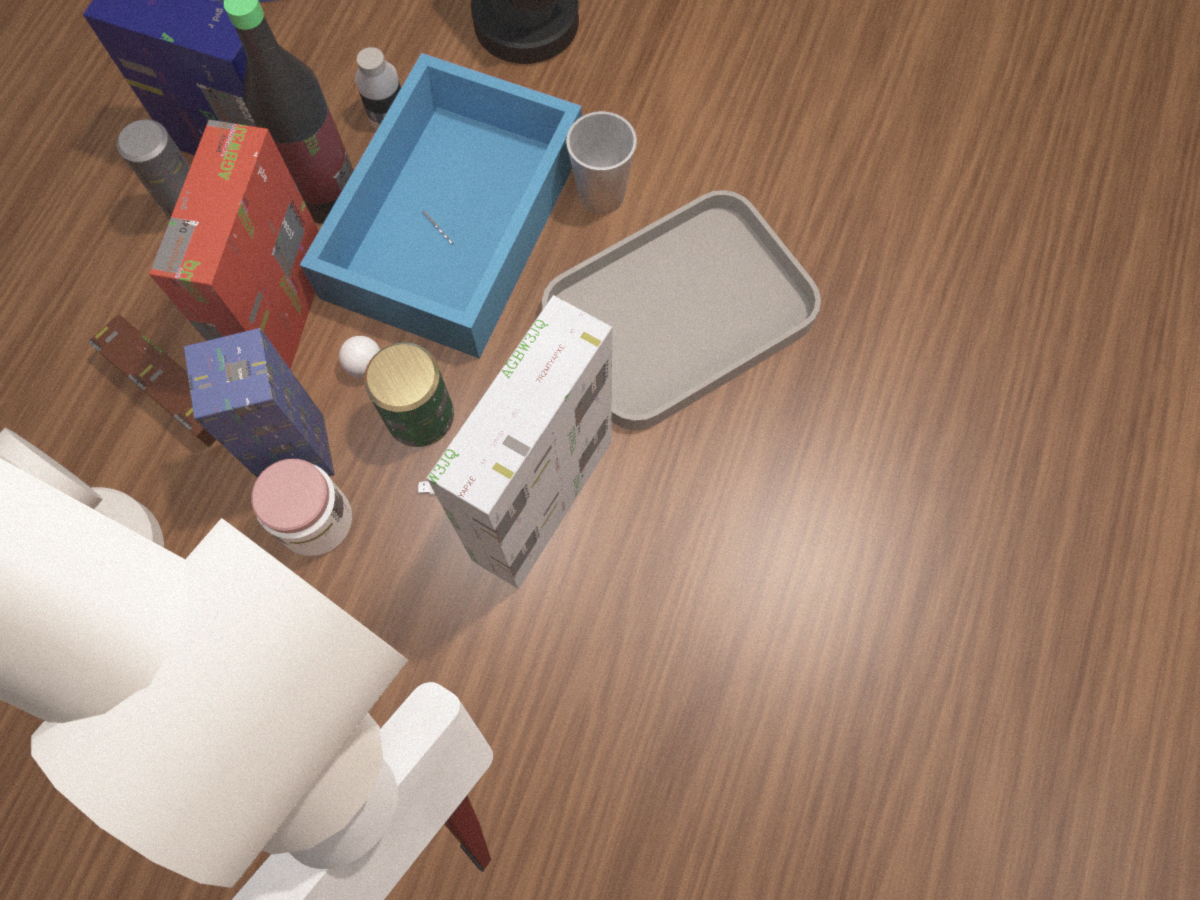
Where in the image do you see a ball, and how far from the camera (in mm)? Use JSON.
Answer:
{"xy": [357, 354], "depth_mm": 1058}

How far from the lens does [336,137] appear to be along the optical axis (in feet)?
3.505

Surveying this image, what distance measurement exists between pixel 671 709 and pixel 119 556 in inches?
26.76

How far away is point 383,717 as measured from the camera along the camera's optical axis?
0.974m

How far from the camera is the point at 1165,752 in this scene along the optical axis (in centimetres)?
95.8

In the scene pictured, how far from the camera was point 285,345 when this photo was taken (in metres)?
1.074

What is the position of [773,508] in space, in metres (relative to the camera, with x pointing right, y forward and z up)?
(0.181, 1.043, -0.061)

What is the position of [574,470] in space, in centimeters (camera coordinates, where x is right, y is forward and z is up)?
(-2.5, 96.4, -2.0)

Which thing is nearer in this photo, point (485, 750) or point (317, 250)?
point (485, 750)

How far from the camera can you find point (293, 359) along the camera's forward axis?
1102mm

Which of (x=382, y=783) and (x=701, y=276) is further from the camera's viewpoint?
(x=701, y=276)

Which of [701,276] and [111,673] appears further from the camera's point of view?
[701,276]

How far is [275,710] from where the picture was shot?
1.236 feet

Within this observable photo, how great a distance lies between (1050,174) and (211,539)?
1097mm

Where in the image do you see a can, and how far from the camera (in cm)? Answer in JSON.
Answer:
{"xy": [409, 394], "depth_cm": 97.0}

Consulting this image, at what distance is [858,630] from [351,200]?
0.703 meters

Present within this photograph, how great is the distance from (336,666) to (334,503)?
60.3 cm

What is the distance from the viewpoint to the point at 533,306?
1.125 m

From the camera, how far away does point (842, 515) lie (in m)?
1.040
